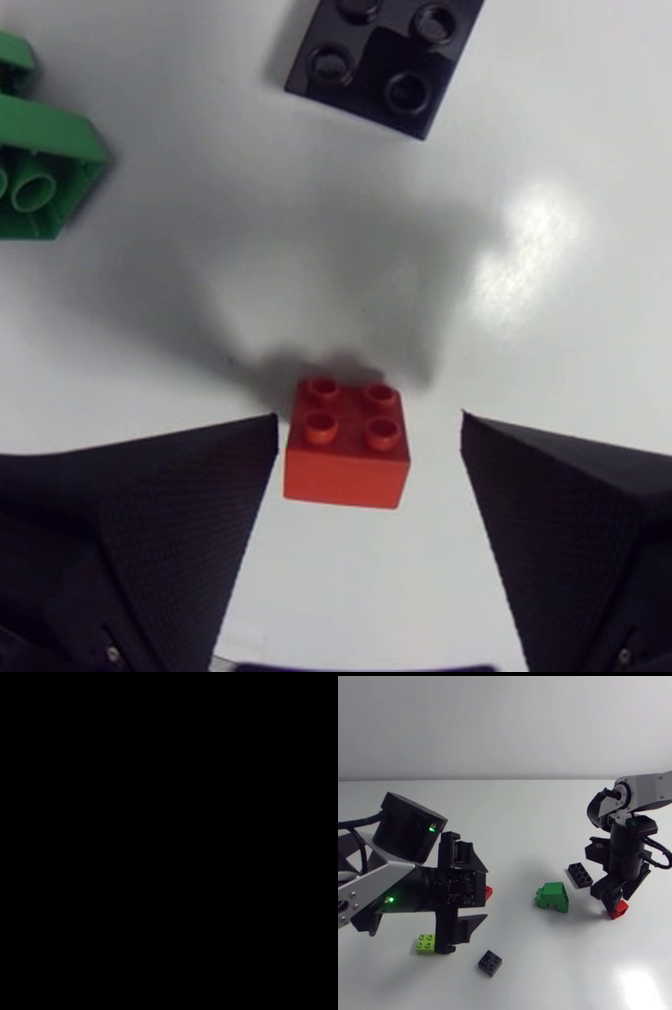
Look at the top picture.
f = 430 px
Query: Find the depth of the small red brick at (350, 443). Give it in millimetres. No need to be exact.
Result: Its depth is about 103 millimetres.
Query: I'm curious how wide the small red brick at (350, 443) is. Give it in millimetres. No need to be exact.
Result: Probably around 30 millimetres.
